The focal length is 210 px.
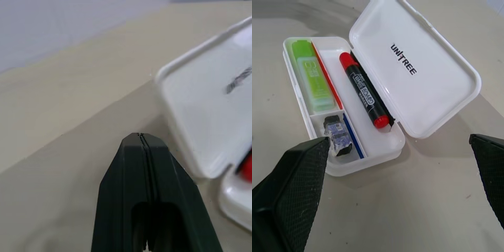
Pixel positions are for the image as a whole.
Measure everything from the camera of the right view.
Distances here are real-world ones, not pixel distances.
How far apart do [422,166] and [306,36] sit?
25.5 centimetres

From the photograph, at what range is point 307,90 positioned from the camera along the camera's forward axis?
0.225m

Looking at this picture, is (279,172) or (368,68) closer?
(279,172)

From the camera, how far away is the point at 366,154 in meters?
0.207

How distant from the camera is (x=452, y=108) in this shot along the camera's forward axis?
0.187 meters

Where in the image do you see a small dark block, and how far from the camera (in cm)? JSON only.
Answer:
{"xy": [338, 137], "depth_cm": 19.6}

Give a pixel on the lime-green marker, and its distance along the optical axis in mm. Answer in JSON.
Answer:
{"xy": [312, 69], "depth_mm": 239}

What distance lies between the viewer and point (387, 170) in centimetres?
20.1

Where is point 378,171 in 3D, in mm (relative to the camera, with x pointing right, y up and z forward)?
(1, -44, 199)

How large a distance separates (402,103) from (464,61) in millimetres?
77

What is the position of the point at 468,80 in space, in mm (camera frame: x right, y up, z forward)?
(80, 40, 180)

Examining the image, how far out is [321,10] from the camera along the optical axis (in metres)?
0.364

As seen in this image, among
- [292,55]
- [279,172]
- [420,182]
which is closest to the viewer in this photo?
[279,172]

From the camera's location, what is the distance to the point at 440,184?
20.0cm

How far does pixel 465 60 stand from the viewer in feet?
0.592

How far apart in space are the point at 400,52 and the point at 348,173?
145mm

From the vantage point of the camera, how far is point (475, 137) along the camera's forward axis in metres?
0.098

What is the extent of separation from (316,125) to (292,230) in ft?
0.525

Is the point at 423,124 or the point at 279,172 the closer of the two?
the point at 279,172
